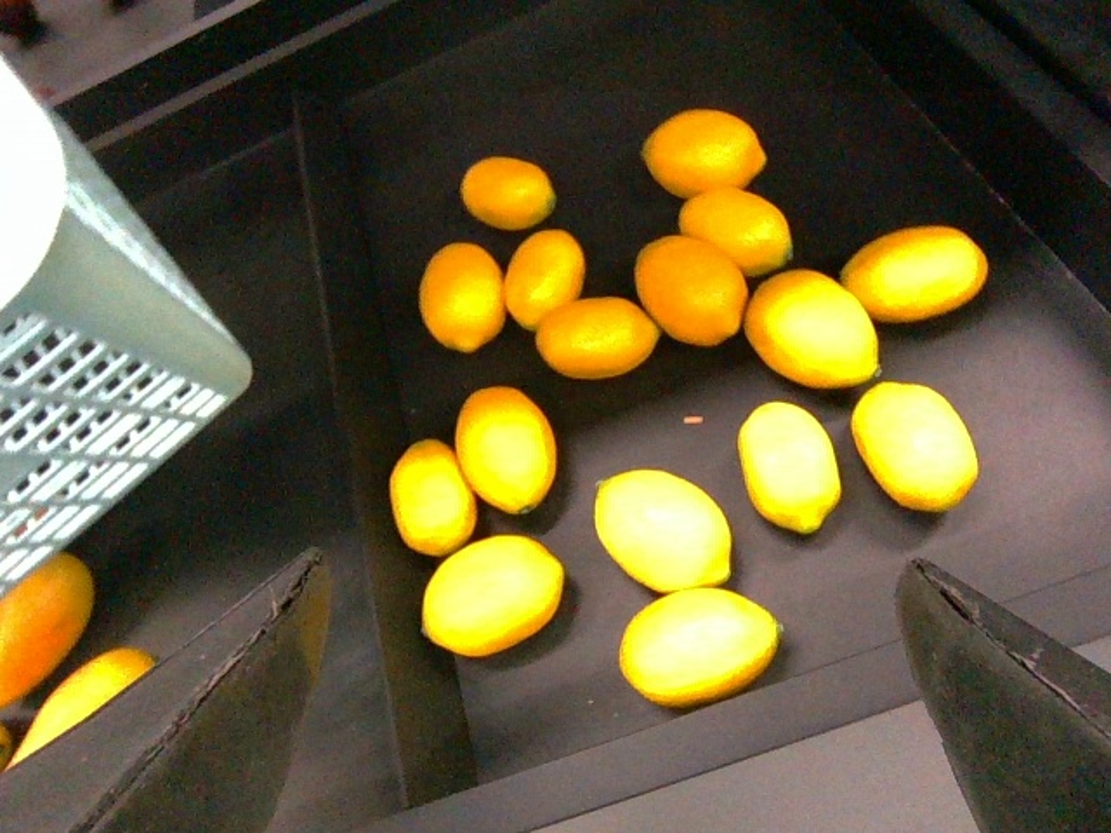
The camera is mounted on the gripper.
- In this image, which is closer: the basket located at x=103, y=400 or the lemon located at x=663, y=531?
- The basket
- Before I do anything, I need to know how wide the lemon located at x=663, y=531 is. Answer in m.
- 0.08 metres
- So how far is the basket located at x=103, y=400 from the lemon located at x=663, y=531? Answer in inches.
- 11 inches
